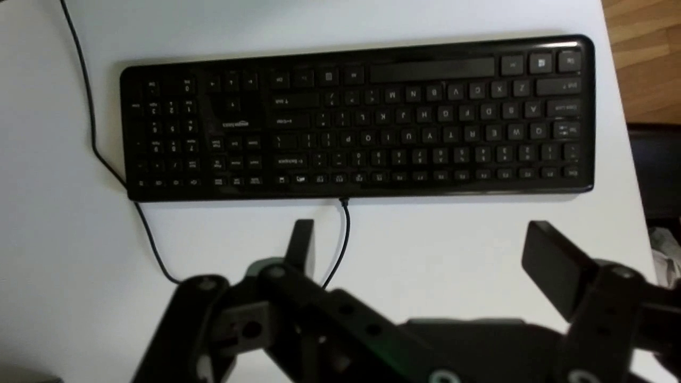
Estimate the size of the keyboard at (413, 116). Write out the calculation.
Physical size: about 44.8 cm
Endpoints: (122, 123), (594, 113)
Size in the image = sqrt((594 - 122)^2 + (123 - 113)^2) = 472 px
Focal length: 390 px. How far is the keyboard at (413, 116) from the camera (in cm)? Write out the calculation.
Distance from the camera = focal length * physical size / size in the image = 390 * 44.8 / 472 = 37.0 cm
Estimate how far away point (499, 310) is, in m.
0.391
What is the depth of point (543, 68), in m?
0.341
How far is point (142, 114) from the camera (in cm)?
39.5
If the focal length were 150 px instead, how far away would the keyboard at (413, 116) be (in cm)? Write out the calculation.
Distance from the camera = focal length * physical size / size in the image = 150 * 44.8 / 472 = 14.2 cm
